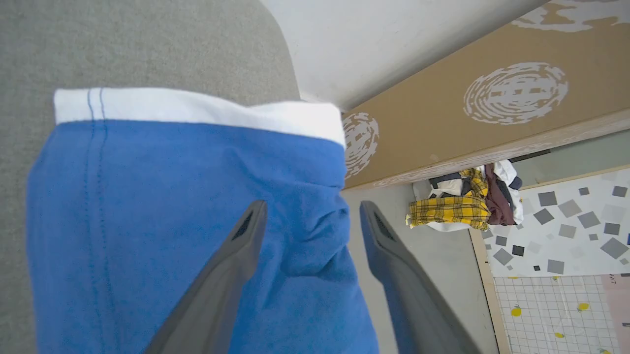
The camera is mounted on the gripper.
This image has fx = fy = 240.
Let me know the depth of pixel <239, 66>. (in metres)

0.218

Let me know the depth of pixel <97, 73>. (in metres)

0.136

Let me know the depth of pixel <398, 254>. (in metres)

0.078

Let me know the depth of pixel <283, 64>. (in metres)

0.270

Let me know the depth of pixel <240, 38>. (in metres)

0.232

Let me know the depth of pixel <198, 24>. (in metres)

0.199

